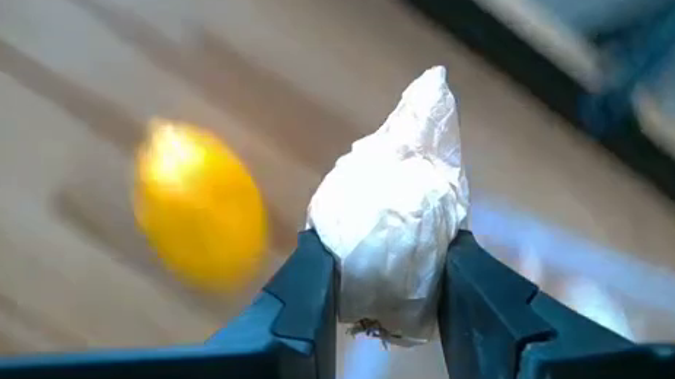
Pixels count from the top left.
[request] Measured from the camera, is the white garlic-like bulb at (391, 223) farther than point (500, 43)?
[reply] no
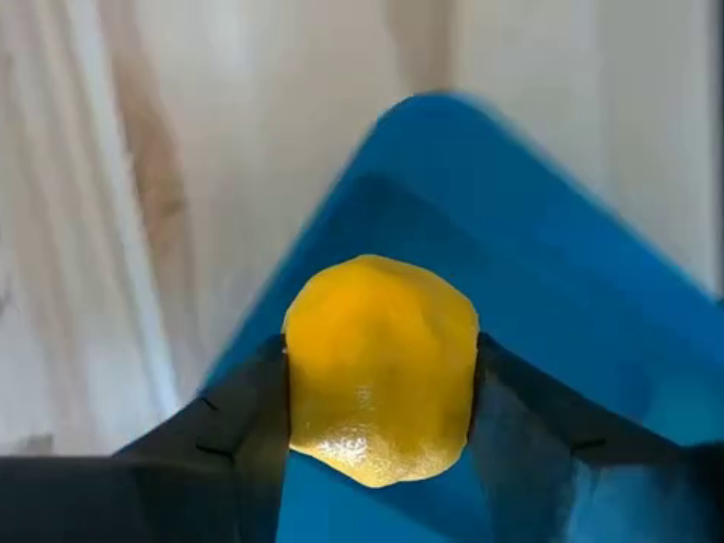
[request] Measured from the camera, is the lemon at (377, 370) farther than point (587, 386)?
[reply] no
